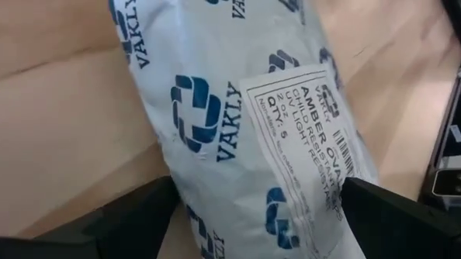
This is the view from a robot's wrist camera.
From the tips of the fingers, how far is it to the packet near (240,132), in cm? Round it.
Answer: 4 cm
